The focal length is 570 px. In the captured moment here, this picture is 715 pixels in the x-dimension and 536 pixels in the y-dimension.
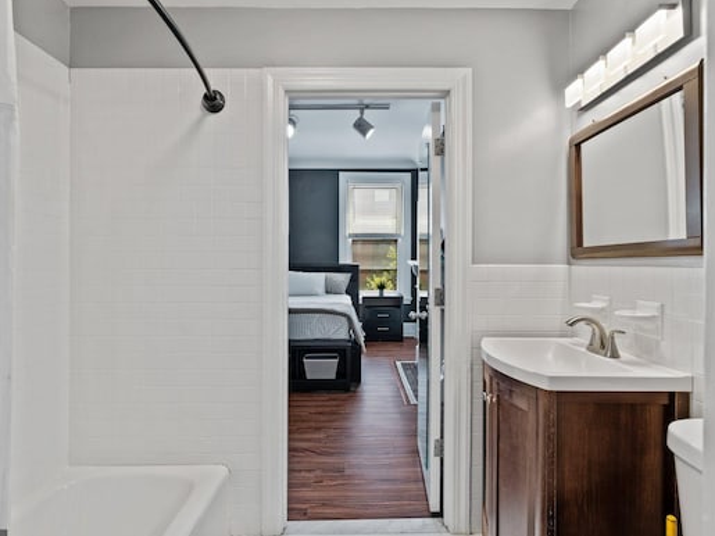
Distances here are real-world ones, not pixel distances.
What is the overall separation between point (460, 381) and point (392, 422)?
171 centimetres

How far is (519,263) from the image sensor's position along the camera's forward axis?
106 inches

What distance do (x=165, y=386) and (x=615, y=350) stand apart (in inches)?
76.5

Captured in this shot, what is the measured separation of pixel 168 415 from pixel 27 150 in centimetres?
130

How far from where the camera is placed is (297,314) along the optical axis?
16.9 ft

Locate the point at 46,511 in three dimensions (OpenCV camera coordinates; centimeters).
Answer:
(-125, 98, 230)

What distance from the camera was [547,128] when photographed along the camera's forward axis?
8.81ft

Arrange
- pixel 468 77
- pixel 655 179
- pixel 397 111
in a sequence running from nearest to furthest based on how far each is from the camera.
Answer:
1. pixel 655 179
2. pixel 468 77
3. pixel 397 111

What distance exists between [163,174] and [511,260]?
1.67 m

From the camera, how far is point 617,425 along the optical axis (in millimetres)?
1752

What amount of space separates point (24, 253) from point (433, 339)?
1.86 m

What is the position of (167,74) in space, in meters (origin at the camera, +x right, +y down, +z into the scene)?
(-0.88, -0.90, 2.64)

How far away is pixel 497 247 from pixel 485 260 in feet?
0.27

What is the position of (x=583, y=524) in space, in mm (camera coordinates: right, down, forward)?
(688, 779, 1746)

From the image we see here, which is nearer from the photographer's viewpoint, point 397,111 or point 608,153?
point 608,153

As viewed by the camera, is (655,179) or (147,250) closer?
(655,179)

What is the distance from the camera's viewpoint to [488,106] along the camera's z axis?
8.76ft

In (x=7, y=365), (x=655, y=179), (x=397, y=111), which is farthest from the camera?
(x=397, y=111)

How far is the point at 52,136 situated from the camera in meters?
2.48

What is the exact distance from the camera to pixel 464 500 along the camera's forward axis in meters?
2.66

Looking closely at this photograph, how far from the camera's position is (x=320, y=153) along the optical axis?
24.0 feet

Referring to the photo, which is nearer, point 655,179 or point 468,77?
point 655,179

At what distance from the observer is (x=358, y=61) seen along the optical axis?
2656 mm
